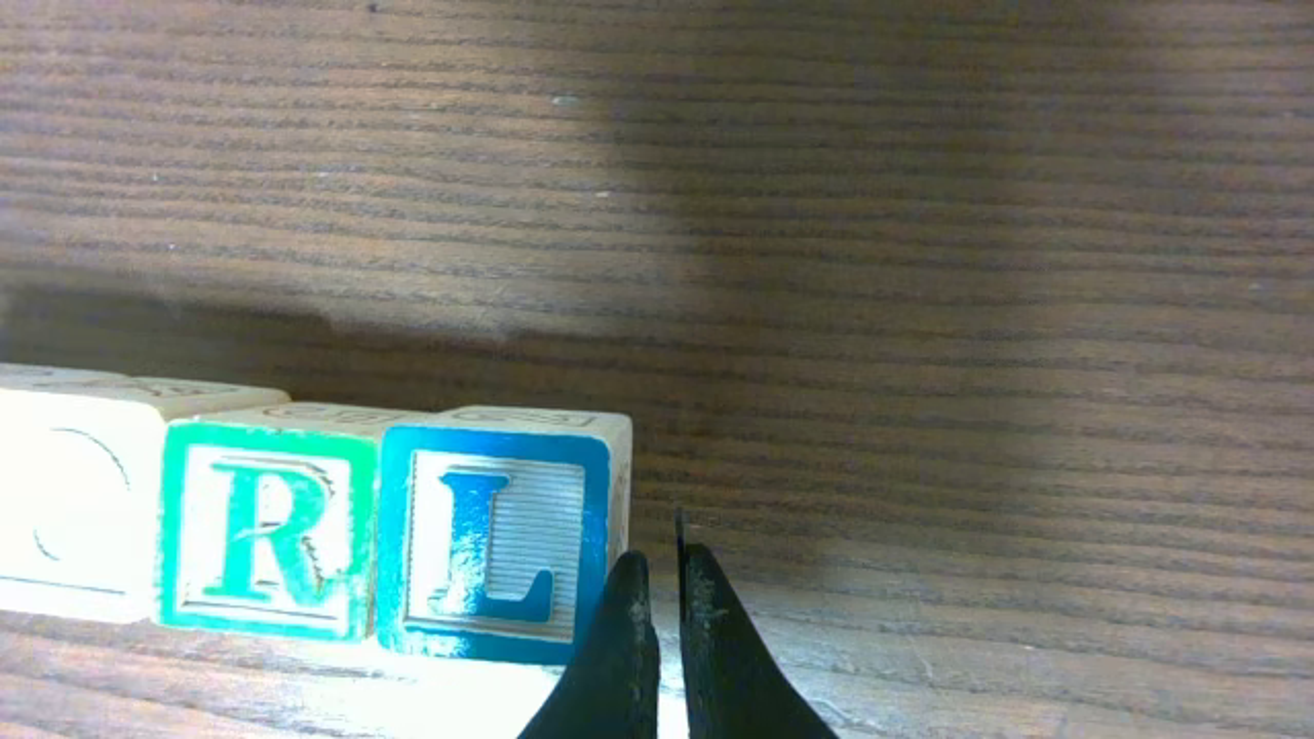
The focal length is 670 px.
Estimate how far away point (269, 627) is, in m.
0.09
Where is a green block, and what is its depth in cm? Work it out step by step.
Pixel: (272, 469)
Edge pixels: (164, 507), (374, 526)
Apparent size = √((374 − 164)² + (526 − 507)²) = 211 px
True size ≈ 2.8 cm
Distance = focal length × true size ÷ apparent size = 670 × 2.8 ÷ 211 = 8.9 cm
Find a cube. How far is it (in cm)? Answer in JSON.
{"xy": [504, 503], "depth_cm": 8.3}
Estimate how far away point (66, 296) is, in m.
0.12
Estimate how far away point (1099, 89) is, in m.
0.11
